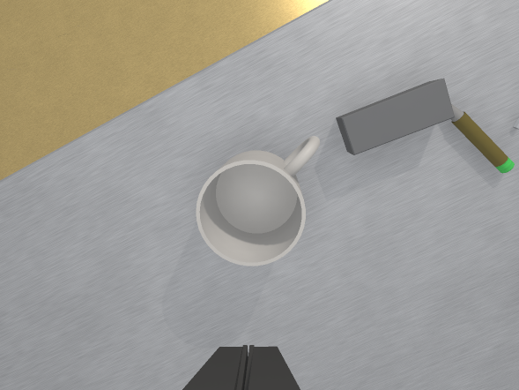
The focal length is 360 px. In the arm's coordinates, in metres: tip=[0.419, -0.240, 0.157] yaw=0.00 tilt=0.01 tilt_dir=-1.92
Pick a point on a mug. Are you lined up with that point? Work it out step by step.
Mug: at (255, 206)
Going straight down, the gripper lands at: (268, 194)
Gap right in the image ≈ -0.014 m
Gap up in the image ≈ -0.012 m
Image right, in the arm's axes = (cos(yaw), sin(yaw)) = (cos(0.00), sin(0.00)) = (1.000, 0.000)
Image up, in the arm's axes = (-sin(yaw), cos(yaw)) = (0.000, 1.000)
Move = gap right · image right + gap up · image up = -0.014 · (1.000, 0.000) + (-0.012) · (0.000, 1.000) = (-0.014, -0.012) m
New position = tip + move = (0.419, -0.240) + (-0.014, -0.012) = (0.405, -0.252) m
Length of the move = √((-0.014)² + (-0.012)²) = 0.018 m
Lined up (within 0.02 m)? 0.018 < 0.02, so yes
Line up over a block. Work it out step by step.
Block: at (396, 116)
Going straight down, the gripper lands at: (268, 194)
Gap right in the image ≈ 0.110 m
Gap up in the image ≈ 0.073 m
Image right, in the arm's axes = (cos(yaw), sin(yaw)) = (cos(0.00), sin(0.00)) = (1.000, 0.000)
Image up, in the arm's axes = (-sin(yaw), cos(yaw)) = (0.000, 1.000)
Move = gap right · image right + gap up · image up = 0.110 · (1.000, 0.000) + 0.073 · (0.000, 1.000) = (0.110, 0.073) m
New position = tip + move = (0.419, -0.240) + (0.110, 0.073) = (0.529, -0.167) m
Length of the move = √(0.110² + 0.073²) = 0.132 m
Already lined up (within 0.02 m)? 0.132 ≥ 0.02, so no
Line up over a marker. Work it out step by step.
Marker: at (481, 141)
Going straight down, the gripper lands at: (268, 194)
Gap right in the image ≈ 0.197 m
Gap up in the image ≈ 0.050 m
Image right, in the arm's axes = (cos(yaw), sin(yaw)) = (cos(0.00), sin(0.00)) = (1.000, 0.000)
Image up, in the arm's axes = (-sin(yaw), cos(yaw)) = (0.000, 1.000)
Move = gap right · image right + gap up · image up = 0.197 · (1.000, 0.000) + 0.050 · (0.000, 1.000) = (0.197, 0.050) m
New position = tip + move = (0.419, -0.240) + (0.197, 0.050) = (0.616, -0.190) m
Length of the move = √(0.197² + 0.050²) = 0.203 m
Already lined up (within 0.02 m)? 0.203 ≥ 0.02, so no
